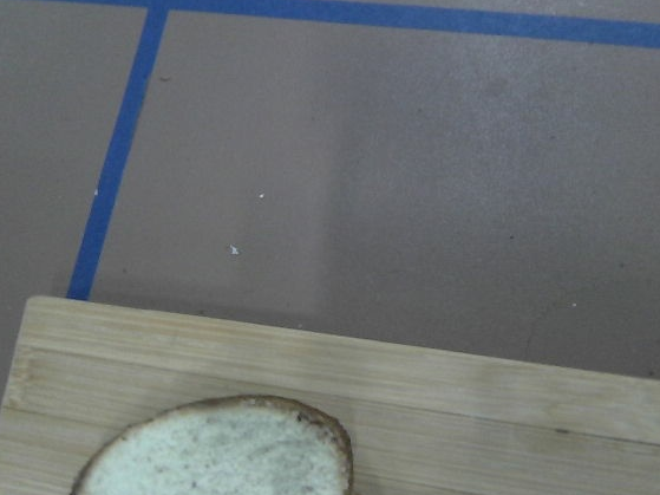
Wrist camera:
What's the camera's distance to the point at (390, 389)? Give it in m.

~0.180 metres

Which sits closer to the camera, the point at (322, 60) or the point at (644, 245), in this frame?

The point at (644, 245)

Determine whether the point at (244, 72) is positioned farther from the camera than the point at (288, 378). Return a boolean.

True

If I'm looking through this camera, how far away is the point at (413, 267)? Give it in m.

~0.204 metres

What is the depth value of the point at (386, 297)? Give it in m.

~0.203 metres

Distance, the point at (386, 297) to the point at (322, 60)? Give it in m.

~0.102 metres

